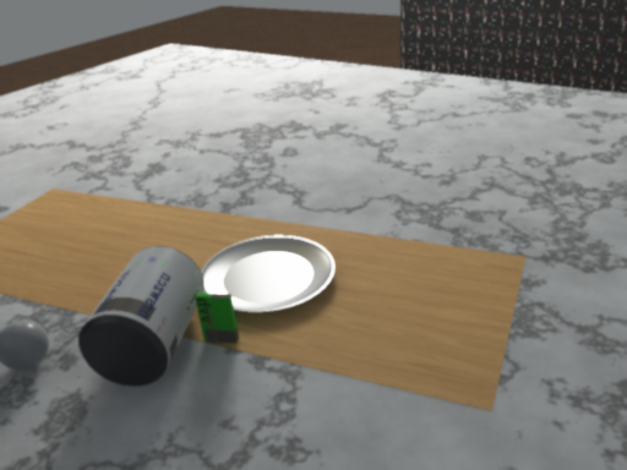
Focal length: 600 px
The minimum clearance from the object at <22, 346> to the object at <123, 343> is 0.049 m.
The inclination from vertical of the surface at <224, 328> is 0 deg.
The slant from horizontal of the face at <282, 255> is 3 deg.
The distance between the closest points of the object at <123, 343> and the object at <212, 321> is 0.007 m.
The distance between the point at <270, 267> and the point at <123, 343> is 0.201 m.
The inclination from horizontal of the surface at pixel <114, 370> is 90 deg.
